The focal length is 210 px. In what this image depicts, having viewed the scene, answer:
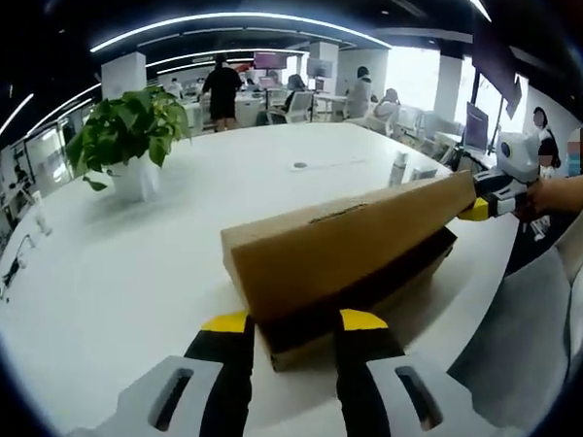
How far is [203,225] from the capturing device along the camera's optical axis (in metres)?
0.376

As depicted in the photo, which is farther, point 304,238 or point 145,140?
point 145,140

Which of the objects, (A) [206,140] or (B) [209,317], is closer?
(B) [209,317]

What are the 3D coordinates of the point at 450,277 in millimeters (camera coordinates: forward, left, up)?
(276, -285, -105)

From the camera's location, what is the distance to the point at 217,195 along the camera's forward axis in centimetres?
46.2

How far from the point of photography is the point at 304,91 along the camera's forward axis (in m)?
2.328

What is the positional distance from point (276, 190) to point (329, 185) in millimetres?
137

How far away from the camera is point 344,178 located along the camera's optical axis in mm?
553

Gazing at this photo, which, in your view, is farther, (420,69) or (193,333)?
(420,69)

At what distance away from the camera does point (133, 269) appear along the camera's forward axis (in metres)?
0.275

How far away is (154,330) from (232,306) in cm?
12.3

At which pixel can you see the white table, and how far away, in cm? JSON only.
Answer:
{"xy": [122, 271], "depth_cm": 26.8}

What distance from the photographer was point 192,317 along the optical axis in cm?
22.7

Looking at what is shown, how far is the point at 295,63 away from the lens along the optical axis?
16.507 ft

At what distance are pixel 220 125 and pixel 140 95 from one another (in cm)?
250.5

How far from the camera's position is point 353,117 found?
10.789 feet

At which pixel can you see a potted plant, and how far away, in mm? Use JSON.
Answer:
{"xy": [127, 135], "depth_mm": 312}

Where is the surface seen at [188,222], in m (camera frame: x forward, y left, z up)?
(0.380, 0.208, -0.008)

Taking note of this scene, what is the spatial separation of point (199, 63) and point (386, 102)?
551.9 centimetres
